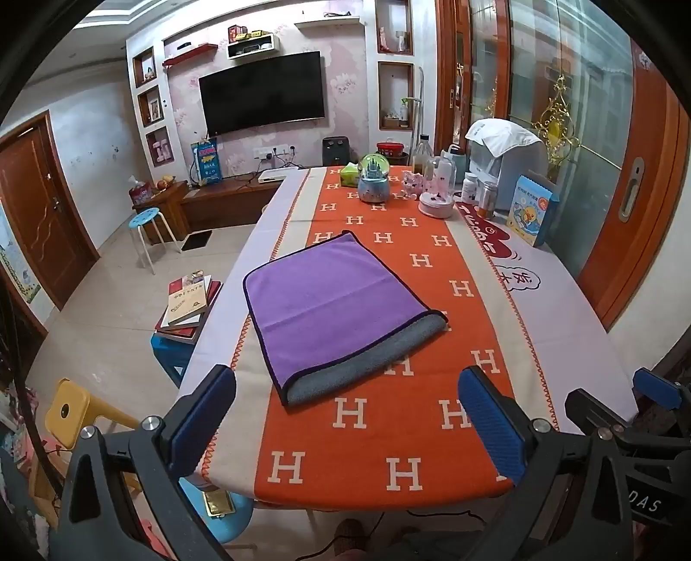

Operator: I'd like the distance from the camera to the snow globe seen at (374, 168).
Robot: 29.4 inches
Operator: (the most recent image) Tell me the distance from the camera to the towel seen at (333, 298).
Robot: 19.8 inches
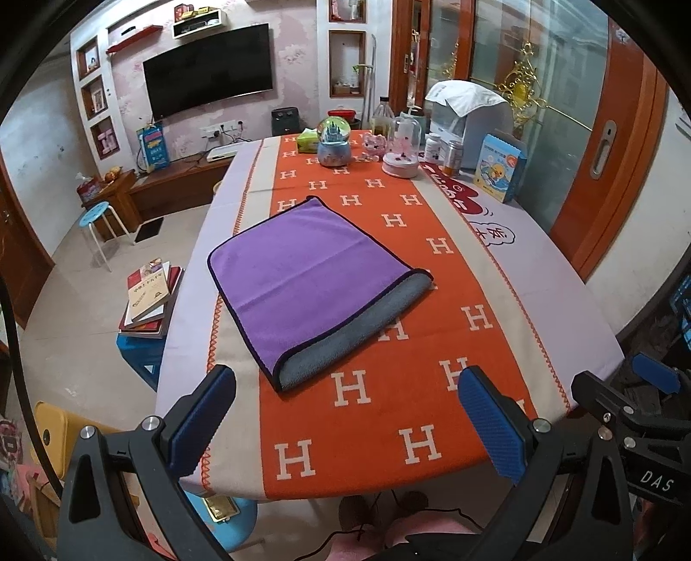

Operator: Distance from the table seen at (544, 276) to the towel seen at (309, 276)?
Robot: 19.6 inches
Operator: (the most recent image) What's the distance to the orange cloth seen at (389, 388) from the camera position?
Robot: 12.8 inches
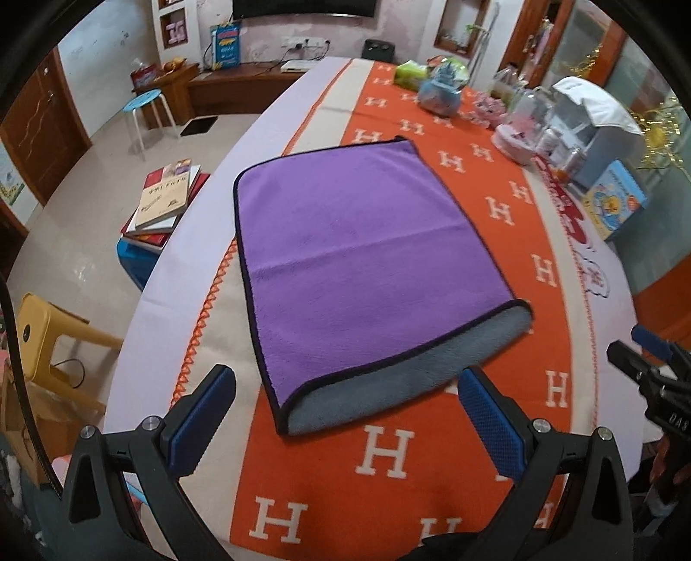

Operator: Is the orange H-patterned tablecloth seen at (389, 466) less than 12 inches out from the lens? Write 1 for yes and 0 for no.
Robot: 1
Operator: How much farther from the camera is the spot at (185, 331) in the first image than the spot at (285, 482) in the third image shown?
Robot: 21.8 inches
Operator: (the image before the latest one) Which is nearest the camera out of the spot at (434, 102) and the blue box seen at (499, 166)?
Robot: the blue box seen at (499, 166)
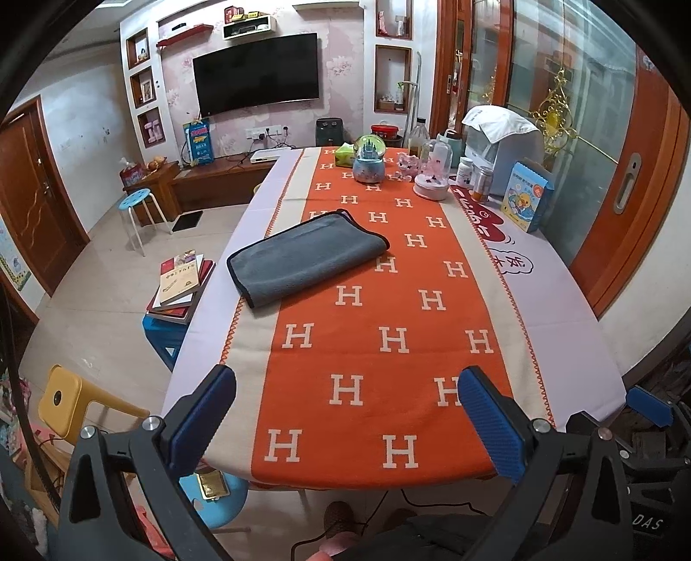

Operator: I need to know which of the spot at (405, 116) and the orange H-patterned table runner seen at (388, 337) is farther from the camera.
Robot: the spot at (405, 116)
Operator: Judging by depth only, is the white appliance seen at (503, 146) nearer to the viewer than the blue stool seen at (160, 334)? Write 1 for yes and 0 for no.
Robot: 1
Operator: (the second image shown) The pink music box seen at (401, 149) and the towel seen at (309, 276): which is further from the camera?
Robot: the pink music box
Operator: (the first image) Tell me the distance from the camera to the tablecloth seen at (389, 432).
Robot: 12.6 inches
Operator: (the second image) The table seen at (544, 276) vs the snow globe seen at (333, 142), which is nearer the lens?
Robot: the table
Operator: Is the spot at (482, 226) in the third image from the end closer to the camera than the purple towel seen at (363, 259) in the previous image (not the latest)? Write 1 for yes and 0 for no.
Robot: 0
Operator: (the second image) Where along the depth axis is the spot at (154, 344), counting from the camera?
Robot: 25.6 inches
